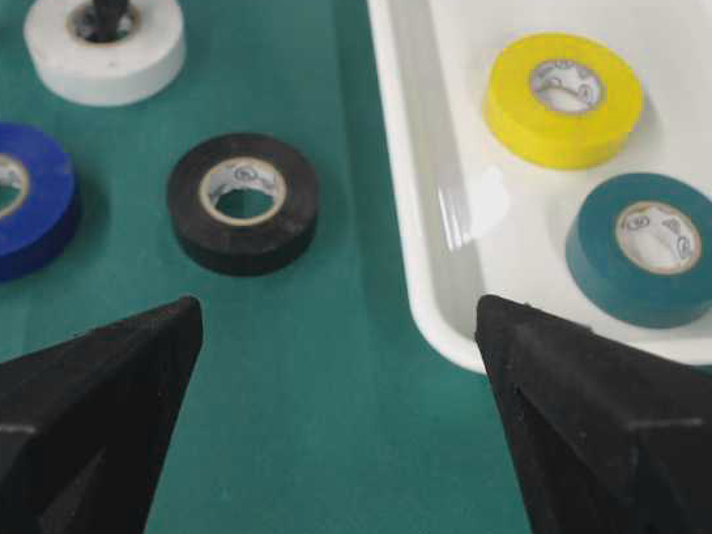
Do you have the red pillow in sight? no
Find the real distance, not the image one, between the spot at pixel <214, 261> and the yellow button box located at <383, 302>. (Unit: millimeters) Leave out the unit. not in this picture
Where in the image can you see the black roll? <242, 201>
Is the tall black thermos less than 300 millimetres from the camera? no tall black thermos in view
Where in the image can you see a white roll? <106, 30>
